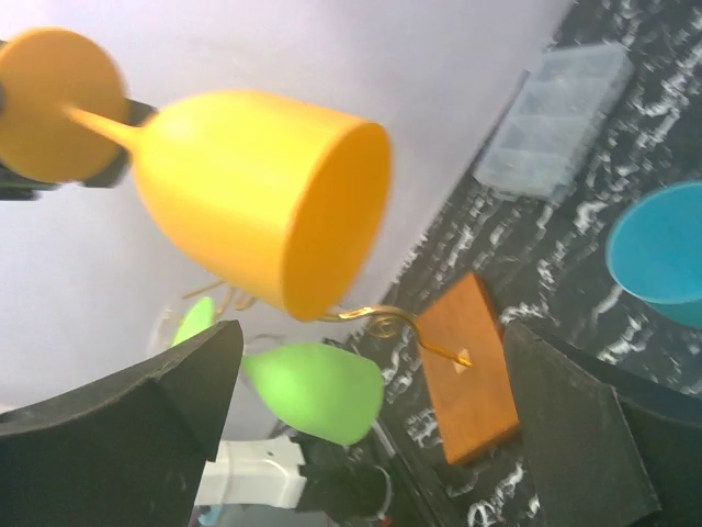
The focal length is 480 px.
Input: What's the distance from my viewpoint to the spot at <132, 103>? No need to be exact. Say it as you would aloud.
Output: Two hundred sixty-eight millimetres
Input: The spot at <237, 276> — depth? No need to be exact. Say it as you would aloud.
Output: One hundred eighty millimetres
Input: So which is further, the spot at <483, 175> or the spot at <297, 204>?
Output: The spot at <483, 175>
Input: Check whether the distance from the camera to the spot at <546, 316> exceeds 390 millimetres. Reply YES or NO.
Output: YES
